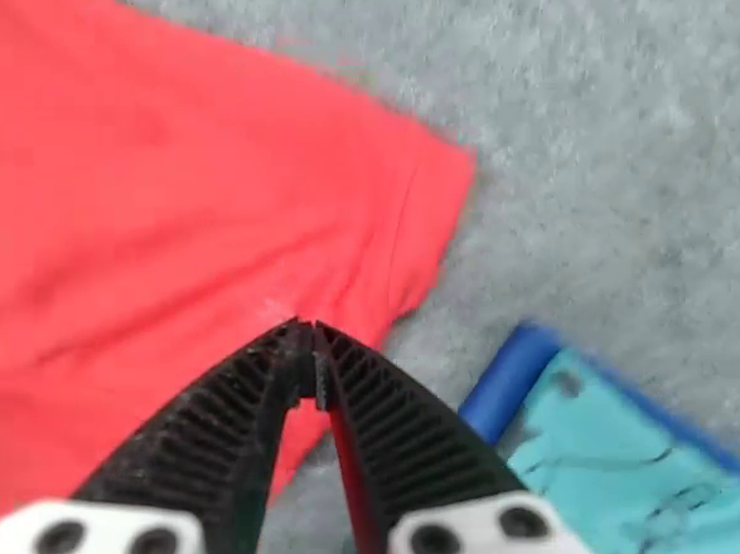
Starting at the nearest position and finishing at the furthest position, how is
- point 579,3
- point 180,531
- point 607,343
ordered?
point 180,531, point 579,3, point 607,343

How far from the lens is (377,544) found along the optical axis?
0.260 ft

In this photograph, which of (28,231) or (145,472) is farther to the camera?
(28,231)

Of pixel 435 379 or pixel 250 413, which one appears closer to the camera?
pixel 250 413

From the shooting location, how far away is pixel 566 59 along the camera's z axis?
211mm

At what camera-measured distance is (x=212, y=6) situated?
18.7 centimetres

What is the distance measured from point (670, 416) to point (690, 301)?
0.048 metres

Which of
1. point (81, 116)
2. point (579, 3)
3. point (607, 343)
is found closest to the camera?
point (81, 116)

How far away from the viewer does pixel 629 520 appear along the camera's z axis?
228mm

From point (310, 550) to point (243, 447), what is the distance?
0.165 m

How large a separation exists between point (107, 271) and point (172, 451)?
12.4 centimetres

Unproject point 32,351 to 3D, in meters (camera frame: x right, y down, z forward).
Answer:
(-0.116, 0.026, 0.195)

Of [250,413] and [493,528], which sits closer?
[493,528]

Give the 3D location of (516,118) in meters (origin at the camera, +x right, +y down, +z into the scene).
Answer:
(0.054, -0.059, 0.212)

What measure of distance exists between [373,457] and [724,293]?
0.212 m

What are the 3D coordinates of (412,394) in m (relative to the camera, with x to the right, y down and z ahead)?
(0.008, 0.022, 0.106)

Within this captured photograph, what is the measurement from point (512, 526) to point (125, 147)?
16.9cm

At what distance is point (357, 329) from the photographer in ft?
0.697

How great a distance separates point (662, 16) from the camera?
0.705 feet

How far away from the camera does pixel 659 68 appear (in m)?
0.219

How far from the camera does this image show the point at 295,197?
0.668 ft

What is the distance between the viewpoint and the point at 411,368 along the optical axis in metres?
0.226

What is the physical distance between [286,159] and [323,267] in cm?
4.1
